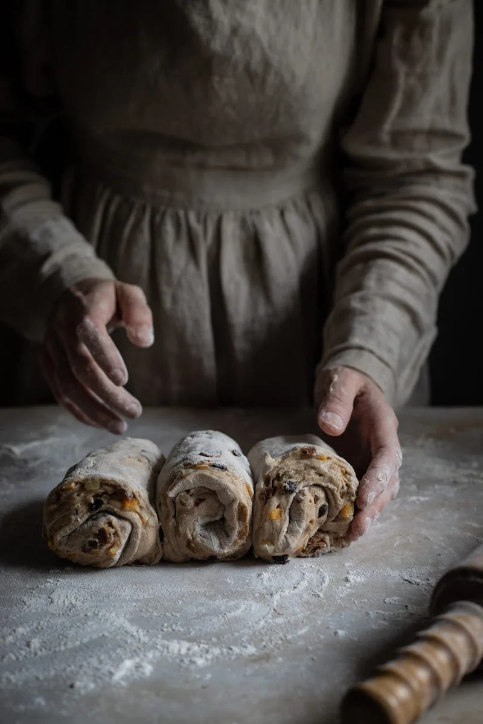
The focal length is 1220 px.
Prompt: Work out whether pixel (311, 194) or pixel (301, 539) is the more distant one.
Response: The farther one is pixel (311, 194).

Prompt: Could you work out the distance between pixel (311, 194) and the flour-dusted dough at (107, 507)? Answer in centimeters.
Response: roughly 62.9 cm

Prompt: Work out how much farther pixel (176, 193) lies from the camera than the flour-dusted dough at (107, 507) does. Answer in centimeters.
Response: My estimate is 38.3 cm.

